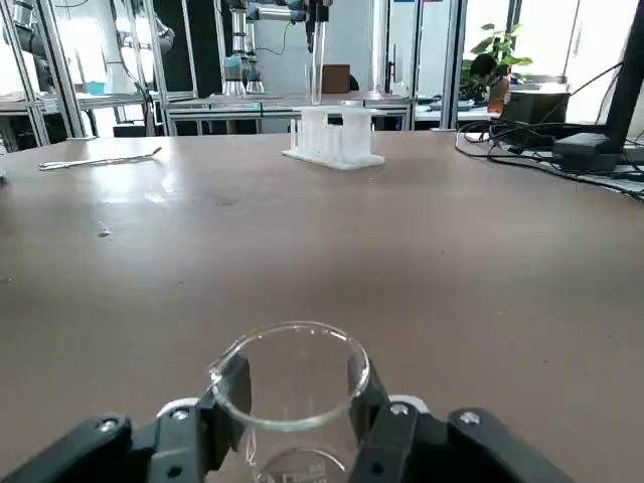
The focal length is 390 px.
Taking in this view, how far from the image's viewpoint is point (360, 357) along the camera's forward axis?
0.496ft

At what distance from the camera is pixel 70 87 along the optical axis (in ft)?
3.768

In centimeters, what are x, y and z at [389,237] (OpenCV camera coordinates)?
(6.5, -0.5, 38.0)

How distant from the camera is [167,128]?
72.73 inches

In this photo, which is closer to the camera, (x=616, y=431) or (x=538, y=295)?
(x=616, y=431)

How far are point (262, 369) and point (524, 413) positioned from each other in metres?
0.122

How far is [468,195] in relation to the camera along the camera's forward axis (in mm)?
517

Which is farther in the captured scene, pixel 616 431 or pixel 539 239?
pixel 539 239

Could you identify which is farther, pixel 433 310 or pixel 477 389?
pixel 433 310

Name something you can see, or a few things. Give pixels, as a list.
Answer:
- clear beaker (290, 351)

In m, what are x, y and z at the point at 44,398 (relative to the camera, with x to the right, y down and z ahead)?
(-0.136, 0.076, 0.188)

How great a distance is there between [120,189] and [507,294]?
544 mm

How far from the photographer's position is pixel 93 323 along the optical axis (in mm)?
249

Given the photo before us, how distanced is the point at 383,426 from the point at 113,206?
495mm

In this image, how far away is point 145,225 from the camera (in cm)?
42.3

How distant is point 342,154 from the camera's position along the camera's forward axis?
0.686 m

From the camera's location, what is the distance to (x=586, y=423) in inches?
6.68

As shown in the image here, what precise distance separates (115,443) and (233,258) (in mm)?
249
